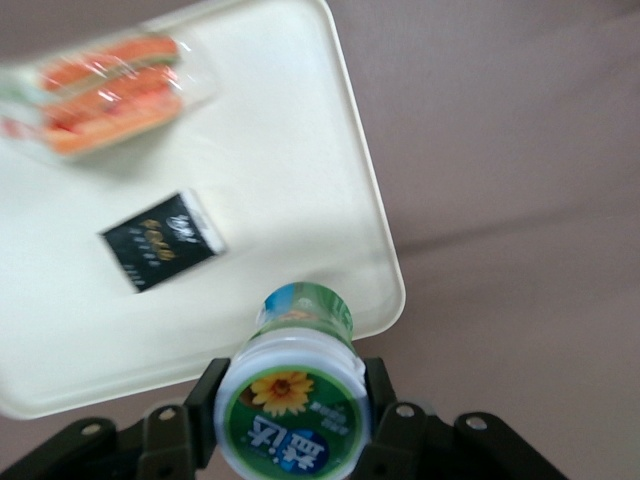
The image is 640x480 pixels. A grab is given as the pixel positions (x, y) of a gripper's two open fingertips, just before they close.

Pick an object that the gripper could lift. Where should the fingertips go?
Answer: [[148, 197], [189, 277]]

